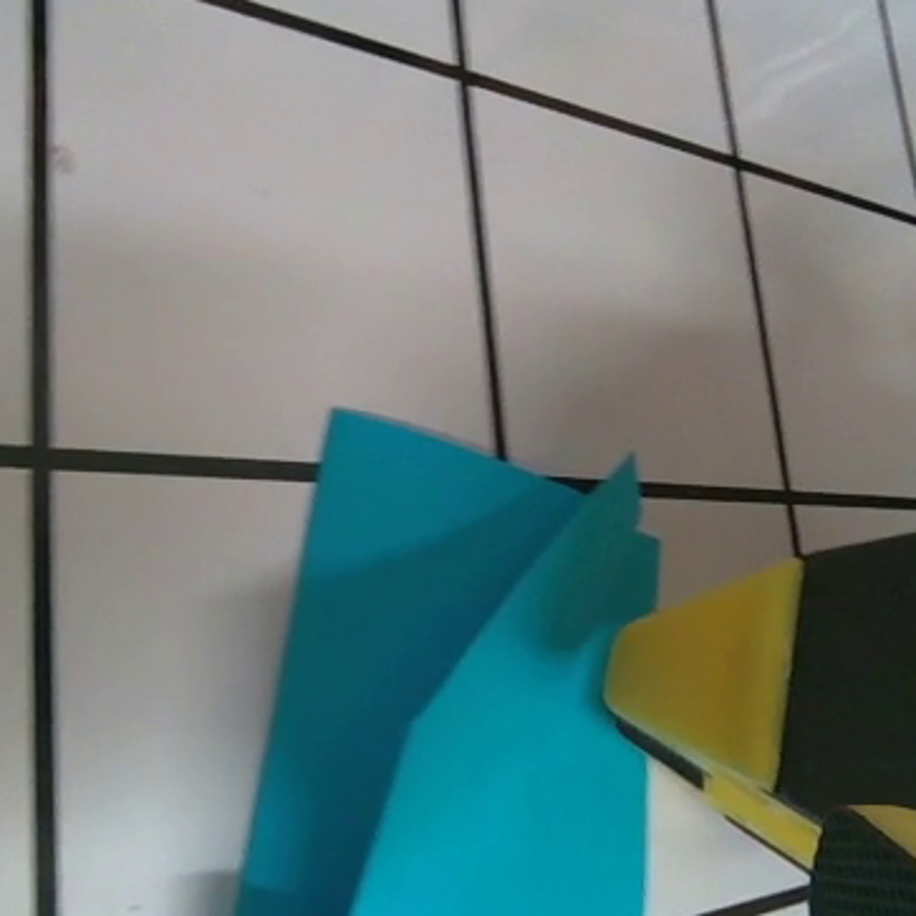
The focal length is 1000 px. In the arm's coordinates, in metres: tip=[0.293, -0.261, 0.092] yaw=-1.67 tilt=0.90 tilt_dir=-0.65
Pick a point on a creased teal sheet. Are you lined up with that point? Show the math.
Creased teal sheet: pixel (442, 886)
Spot straight below the gripper: (103, 811)
Offset right in the image ≈ 0.061 m
Offset up in the image ≈ -0.015 m
Image right, in the arm's axes = (cos(yaw), sin(yaw)) = (cos(-1.67), sin(-1.67)) = (-0.099, -0.995)
Image up, in the arm's axes = (-sin(yaw), cos(yaw)) = (0.995, -0.099)
Move = offset right × image right + offset up × image up = 0.061 × (-0.099, -0.995) + (-0.015) × (0.995, -0.099) = (-0.021, -0.059) m
Target = tip + move = (0.293, -0.261) + (-0.021, -0.059) = (0.272, -0.320) m
Distance to move = √((-0.021)² + (-0.059)²) = 0.063 m
Lined up (within 0.02 m)? 0.063 ≥ 0.02, so no
